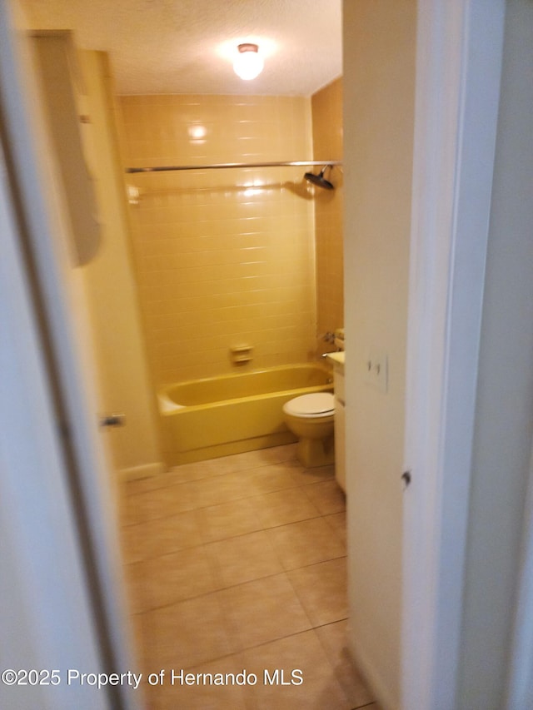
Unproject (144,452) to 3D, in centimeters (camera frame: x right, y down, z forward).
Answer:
(-84, 67, 288)

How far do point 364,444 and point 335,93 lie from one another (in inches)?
107

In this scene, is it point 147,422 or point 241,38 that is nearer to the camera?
point 241,38

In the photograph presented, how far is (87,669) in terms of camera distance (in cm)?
76

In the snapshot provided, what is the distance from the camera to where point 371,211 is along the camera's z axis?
3.66 ft

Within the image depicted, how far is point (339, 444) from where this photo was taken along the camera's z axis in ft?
7.59

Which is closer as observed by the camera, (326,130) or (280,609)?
(280,609)

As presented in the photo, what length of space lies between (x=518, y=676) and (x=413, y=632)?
1.00 ft

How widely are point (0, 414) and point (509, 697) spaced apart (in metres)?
1.45

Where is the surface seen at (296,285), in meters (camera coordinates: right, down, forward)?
(0.26, -0.62, 3.69)

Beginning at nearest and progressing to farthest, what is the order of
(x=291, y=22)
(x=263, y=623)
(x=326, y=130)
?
(x=263, y=623) → (x=291, y=22) → (x=326, y=130)

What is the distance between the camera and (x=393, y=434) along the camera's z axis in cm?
114

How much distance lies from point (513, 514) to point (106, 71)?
2788 millimetres

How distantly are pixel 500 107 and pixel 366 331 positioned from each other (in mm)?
613

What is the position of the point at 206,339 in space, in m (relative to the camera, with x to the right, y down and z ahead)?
(-0.52, -0.14, 3.59)

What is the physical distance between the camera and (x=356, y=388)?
1.32 meters

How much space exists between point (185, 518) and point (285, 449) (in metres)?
1.01

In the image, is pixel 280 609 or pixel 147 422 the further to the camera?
pixel 147 422

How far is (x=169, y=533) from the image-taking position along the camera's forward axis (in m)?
2.33

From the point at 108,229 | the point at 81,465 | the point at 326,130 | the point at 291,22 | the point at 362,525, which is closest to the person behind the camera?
the point at 81,465

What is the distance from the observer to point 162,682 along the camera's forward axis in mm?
1536

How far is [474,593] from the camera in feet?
3.50

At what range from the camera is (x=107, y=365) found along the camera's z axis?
2639 mm
